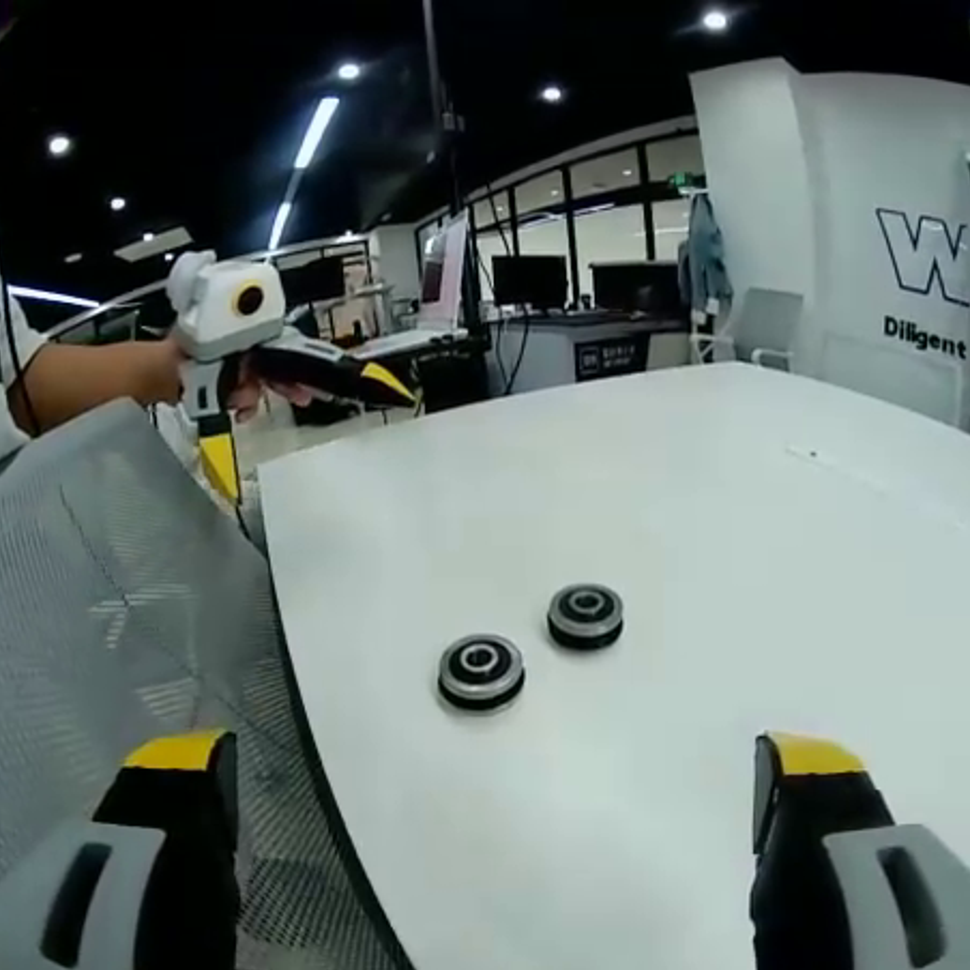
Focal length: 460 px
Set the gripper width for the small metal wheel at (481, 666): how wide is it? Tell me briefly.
Around 1.6 inches across.

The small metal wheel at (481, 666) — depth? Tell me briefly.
Around 8.7 inches.

